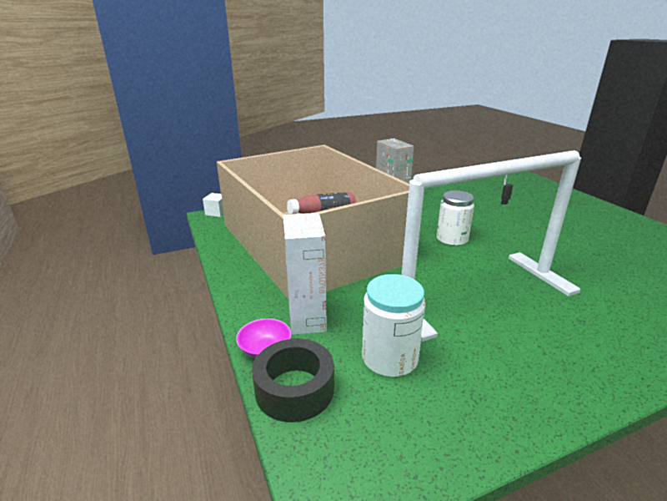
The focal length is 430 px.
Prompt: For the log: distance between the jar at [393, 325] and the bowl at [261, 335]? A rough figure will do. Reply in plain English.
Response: About 0.24 metres apart.

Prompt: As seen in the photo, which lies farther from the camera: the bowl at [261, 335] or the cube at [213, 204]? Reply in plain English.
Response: The cube.

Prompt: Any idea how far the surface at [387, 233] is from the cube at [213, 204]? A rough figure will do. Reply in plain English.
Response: ~0.52 metres

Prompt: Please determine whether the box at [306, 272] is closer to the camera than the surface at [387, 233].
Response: yep

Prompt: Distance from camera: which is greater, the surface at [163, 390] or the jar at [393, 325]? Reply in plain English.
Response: My answer is the surface at [163, 390].

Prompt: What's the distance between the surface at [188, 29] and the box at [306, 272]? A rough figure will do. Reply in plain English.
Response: I get 1.84 metres.

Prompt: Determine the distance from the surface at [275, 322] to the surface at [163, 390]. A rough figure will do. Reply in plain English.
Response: About 1.06 metres apart.

